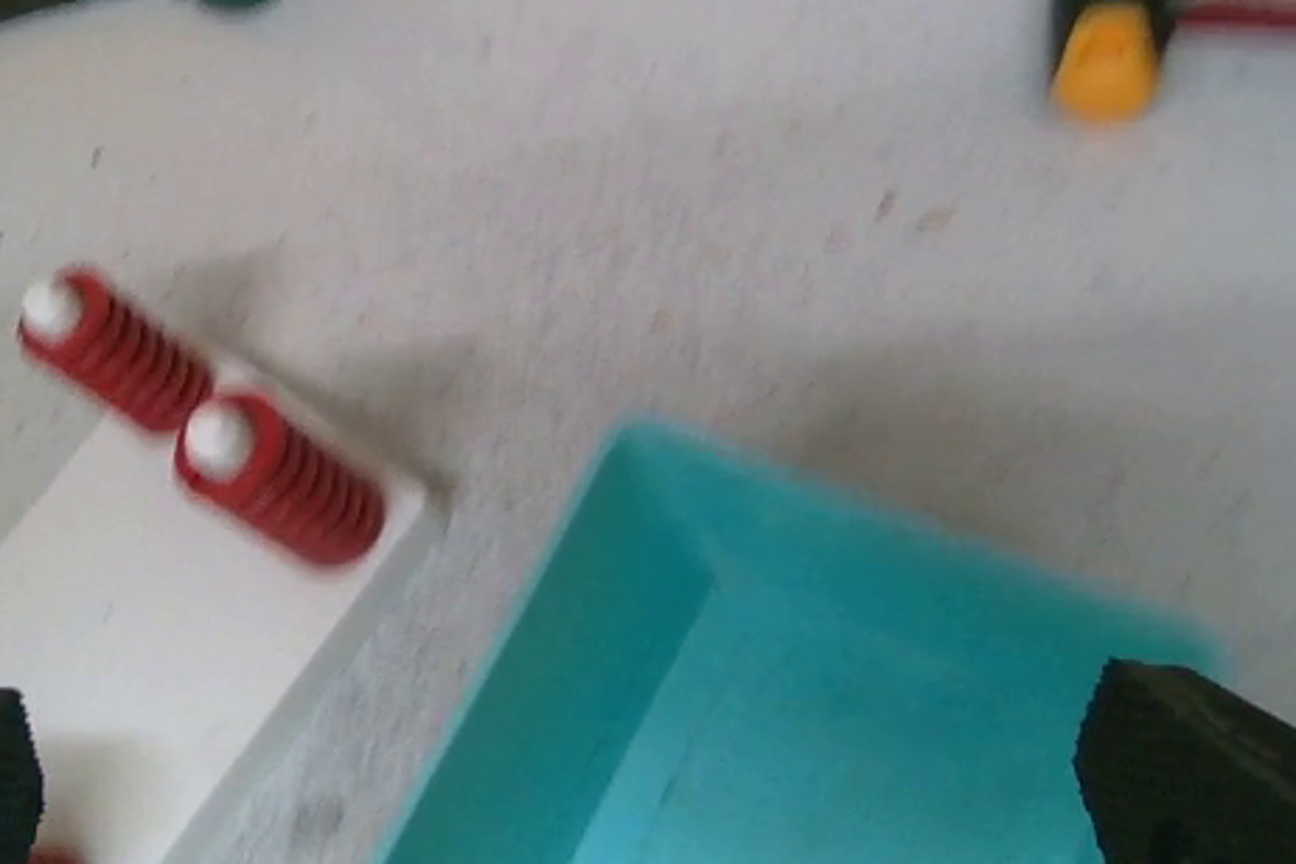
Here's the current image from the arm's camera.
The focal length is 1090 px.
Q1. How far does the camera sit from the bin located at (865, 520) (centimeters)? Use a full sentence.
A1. In this image, the depth of the bin located at (865, 520) is roughly 18.6 centimeters.

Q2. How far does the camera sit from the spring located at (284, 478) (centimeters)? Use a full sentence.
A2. In this image, the depth of the spring located at (284, 478) is roughly 25.1 centimeters.

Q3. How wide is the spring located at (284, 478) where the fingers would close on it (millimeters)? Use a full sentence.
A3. A grasp on the spring located at (284, 478) requires a jaw opening of about 26 millimeters.

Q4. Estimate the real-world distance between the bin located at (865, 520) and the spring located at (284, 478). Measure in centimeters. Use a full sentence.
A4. The straight-line distance between the bin located at (865, 520) and the spring located at (284, 478) is 13.1 centimeters.

